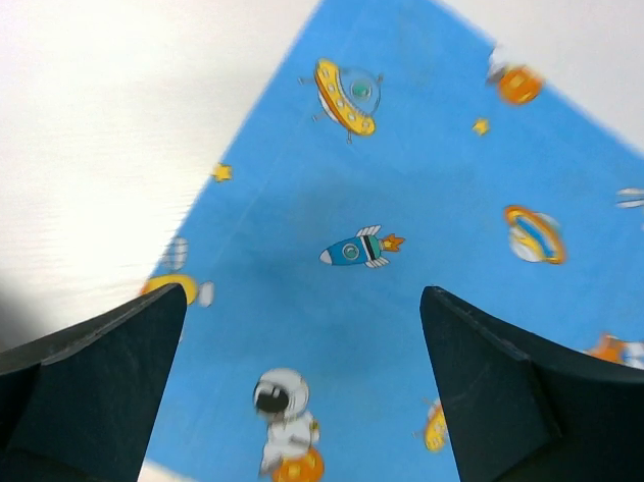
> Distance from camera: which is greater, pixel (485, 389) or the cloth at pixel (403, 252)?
That would be the cloth at pixel (403, 252).
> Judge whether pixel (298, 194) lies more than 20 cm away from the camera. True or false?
true
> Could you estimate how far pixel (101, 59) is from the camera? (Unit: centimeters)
I'd estimate 24.7 cm.
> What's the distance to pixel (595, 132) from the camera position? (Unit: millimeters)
305 mm or so.
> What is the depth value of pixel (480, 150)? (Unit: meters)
The camera is 0.288 m from pixel (480, 150).
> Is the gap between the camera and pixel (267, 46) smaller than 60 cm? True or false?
true
